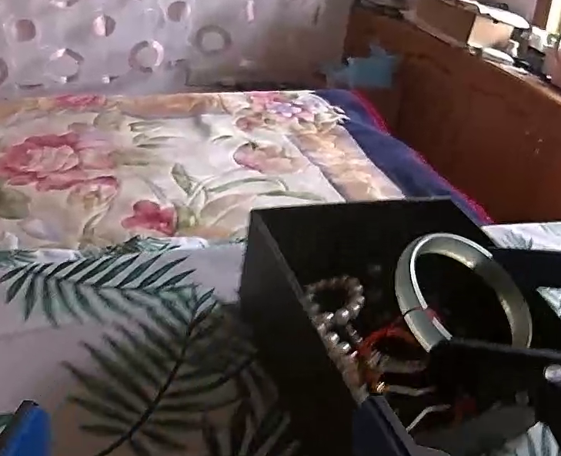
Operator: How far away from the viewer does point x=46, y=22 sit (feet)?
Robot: Approx. 5.1 ft
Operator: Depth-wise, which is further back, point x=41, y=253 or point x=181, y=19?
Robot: Point x=181, y=19
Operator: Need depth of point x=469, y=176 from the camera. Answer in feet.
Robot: Approx. 5.3 ft
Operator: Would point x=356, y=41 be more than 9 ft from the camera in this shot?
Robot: No
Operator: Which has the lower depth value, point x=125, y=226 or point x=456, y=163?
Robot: Point x=125, y=226
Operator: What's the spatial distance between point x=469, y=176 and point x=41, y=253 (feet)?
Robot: Approx. 4.7 ft
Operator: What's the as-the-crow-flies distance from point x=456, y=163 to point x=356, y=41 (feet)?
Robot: Approx. 2.6 ft
